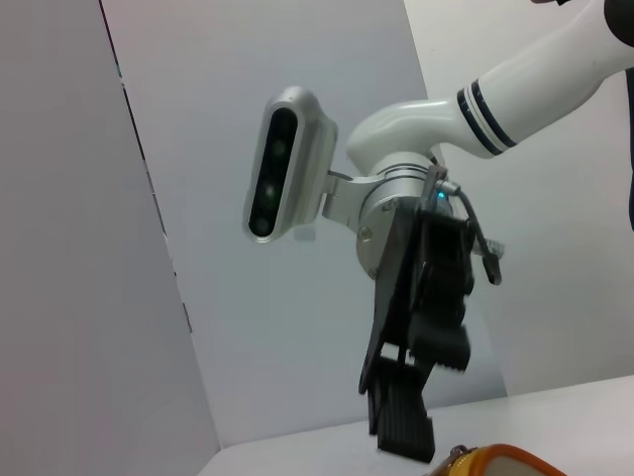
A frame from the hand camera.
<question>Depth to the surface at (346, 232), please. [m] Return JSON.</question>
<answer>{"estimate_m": 0.835}</answer>
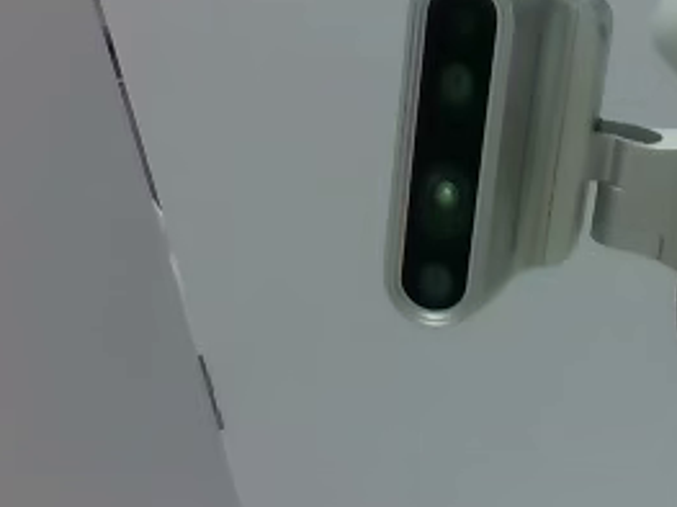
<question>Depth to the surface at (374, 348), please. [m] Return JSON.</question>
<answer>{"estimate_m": 0.881}</answer>
